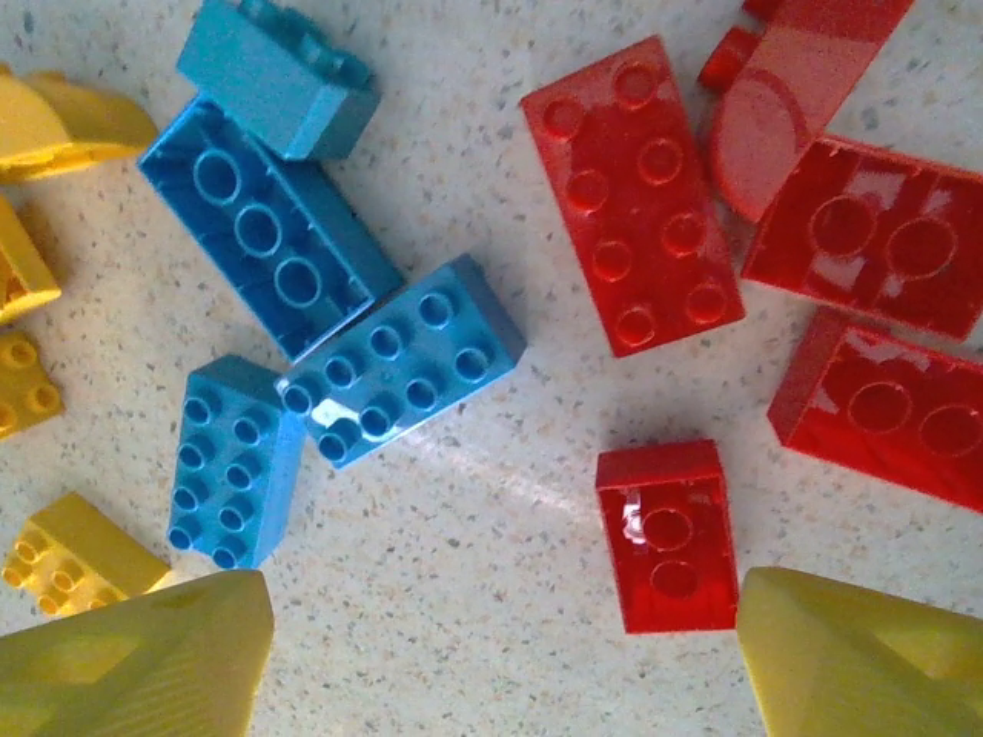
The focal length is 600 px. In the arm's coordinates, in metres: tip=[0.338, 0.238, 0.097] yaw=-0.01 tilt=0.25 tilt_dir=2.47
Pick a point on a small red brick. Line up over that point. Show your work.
Small red brick: at (665, 530)
Going straight down, the gripper lands at: (559, 406)
Error right in the image ~ 0.030 m
Error up in the image ~ -0.025 m
Image right, in the arm's axes = (cos(yaw), sin(yaw)) = (cos(-0.01), sin(-0.01)) = (1.000, -0.010)
Image up, in the arm's axes = (-sin(yaw), cos(yaw)) = (0.010, 1.000)
Move = error right * image right + error up * image up = 0.030 * (1.000, -0.010) + (-0.025) * (0.010, 1.000) = (0.030, -0.025) m
Target = tip + move = (0.338, 0.238) + (0.030, -0.025) = (0.368, 0.213) m
Distance to move = sqrt(0.030**2 + (-0.025)**2) = 0.039 m
Lined up already (within 0.02 m)? 0.039 >= 0.02, so no
